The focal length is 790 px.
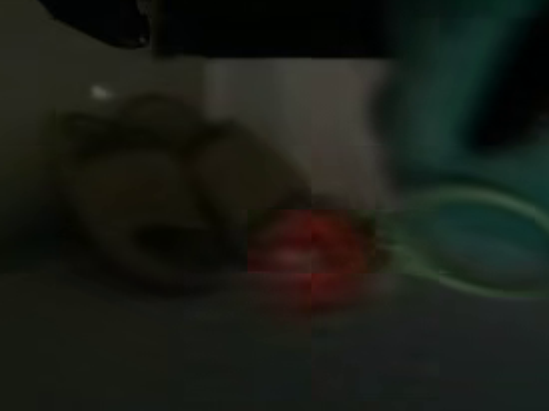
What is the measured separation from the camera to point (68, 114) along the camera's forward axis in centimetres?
89.5

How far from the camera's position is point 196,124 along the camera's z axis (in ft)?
2.979

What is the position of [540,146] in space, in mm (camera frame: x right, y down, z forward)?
(56, -13, 165)

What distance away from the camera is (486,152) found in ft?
0.563

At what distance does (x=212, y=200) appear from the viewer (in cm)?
83.2

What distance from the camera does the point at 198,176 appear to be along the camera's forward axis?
0.837m

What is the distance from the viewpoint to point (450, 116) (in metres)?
0.172

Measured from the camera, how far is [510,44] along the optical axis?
0.162 meters

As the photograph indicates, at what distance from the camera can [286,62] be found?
873 mm

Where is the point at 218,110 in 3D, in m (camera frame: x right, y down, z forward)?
(-0.065, -0.111, 0.916)

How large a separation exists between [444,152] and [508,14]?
0.034m

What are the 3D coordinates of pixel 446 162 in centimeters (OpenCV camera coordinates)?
(3.8, -1.0, 17.5)

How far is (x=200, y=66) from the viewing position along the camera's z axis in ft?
3.030
